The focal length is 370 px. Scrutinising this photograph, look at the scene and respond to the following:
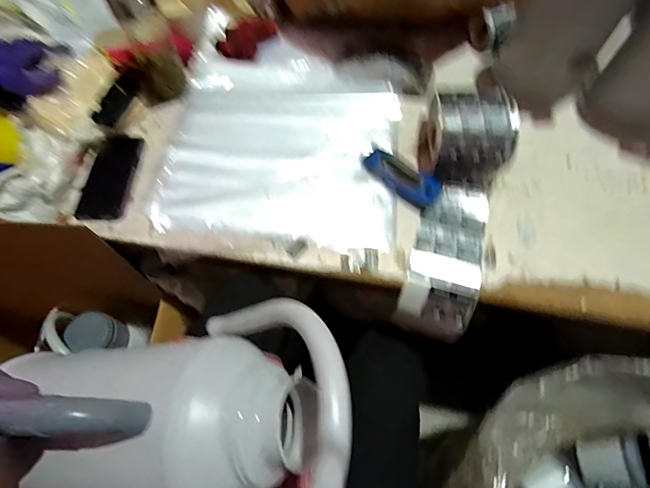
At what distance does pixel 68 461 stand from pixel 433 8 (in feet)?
2.665

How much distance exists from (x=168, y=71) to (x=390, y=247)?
20.24 inches

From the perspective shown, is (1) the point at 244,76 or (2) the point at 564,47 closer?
(2) the point at 564,47

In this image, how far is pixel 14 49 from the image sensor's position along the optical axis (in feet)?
2.088

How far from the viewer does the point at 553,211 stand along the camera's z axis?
583 millimetres

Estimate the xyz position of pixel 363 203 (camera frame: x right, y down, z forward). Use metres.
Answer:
(0.062, -0.065, 0.594)

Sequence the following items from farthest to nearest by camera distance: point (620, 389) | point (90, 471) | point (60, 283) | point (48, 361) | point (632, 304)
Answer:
1. point (60, 283)
2. point (620, 389)
3. point (632, 304)
4. point (48, 361)
5. point (90, 471)

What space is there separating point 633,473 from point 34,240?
1310mm

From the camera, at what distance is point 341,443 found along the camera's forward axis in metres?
0.229

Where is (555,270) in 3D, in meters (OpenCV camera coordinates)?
(0.330, 0.037, 0.534)

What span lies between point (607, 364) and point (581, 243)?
211 millimetres

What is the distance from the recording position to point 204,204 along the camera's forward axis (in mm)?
604

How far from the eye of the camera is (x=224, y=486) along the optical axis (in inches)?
11.37

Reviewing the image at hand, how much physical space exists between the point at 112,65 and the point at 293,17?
0.355m

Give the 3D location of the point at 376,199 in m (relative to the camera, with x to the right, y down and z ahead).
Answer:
(0.083, -0.072, 0.598)

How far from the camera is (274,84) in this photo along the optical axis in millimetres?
687

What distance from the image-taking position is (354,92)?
68.9 centimetres

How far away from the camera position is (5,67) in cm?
62.2

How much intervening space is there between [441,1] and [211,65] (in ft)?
1.470

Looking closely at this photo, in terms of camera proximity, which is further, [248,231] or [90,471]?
[248,231]

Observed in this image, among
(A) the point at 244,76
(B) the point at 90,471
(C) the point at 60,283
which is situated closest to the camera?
(B) the point at 90,471

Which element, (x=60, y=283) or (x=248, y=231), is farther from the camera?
(x=60, y=283)

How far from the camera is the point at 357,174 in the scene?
0.614 m
